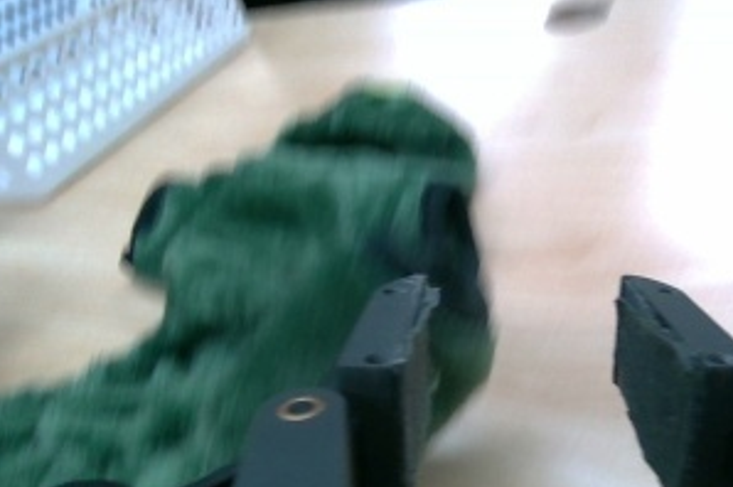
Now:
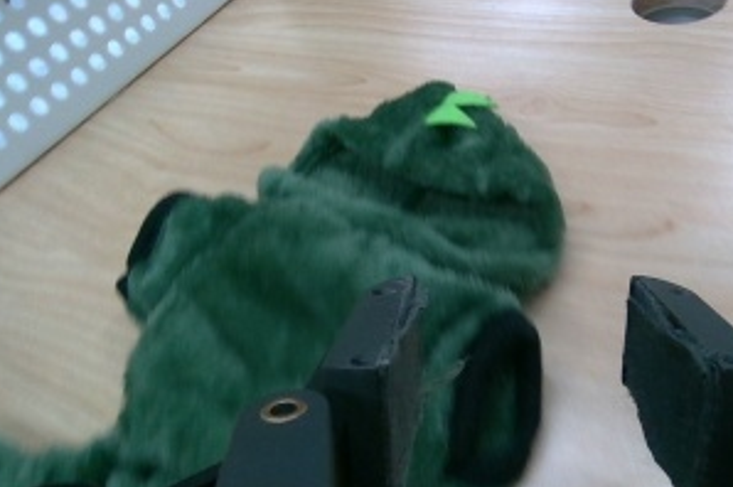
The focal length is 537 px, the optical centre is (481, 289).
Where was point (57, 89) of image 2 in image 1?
[98, 120]
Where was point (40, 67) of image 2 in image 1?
[87, 100]
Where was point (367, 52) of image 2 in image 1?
[350, 75]
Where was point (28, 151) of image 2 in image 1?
[73, 166]
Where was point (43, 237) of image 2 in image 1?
[98, 216]
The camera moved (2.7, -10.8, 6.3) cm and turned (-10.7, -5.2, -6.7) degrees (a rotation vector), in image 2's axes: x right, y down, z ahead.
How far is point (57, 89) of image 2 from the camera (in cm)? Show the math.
Same point in image 1: (98, 120)
Lens distortion: small
Without the rotation = (98, 120) rotated by (10.7, 5.2, 6.7) degrees = (167, -28)
Parallax in y = -28 - 89 = -117 px
Pixels from centre = -28 - 289 = -317 px
Depth = (focal length * move down - pixels from centre * move ahead) / parallax = (537 * (-10.8) - (-317) * 6.3) / (-117) = (-5799.6 - (-1997.1)) / (-117) = -3802.5 / (-117) = 32.5 cm
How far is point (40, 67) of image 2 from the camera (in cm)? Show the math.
Same point in image 1: (87, 100)
Lens distortion: small
Without the rotation = (87, 100) rotated by (10.7, 5.2, 6.7) degrees = (156, -51)
Parallax in y = -51 - 67 = -118 px
Pixels from centre = -51 - 289 = -340 px
Depth = (focal length * move down - pixels from centre * move ahead) / parallax = (537 * (-10.8) - (-340) * 6.3) / (-118) = (-5799.6 - (-2142)) / (-118) = -3657.6 / (-118) = 31.0 cm
